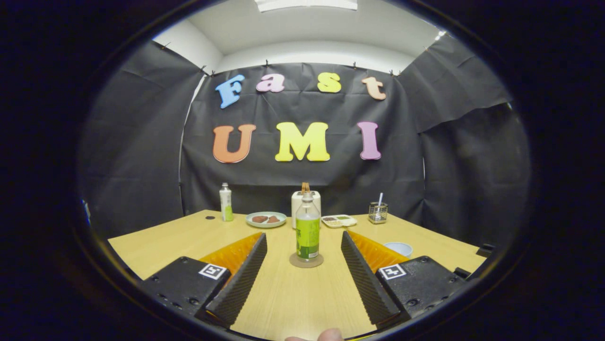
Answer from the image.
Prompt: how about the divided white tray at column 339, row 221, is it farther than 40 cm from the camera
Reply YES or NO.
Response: YES.

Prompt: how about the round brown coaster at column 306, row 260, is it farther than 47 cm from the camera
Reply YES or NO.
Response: NO.

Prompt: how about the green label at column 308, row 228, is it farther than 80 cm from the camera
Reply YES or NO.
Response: NO.

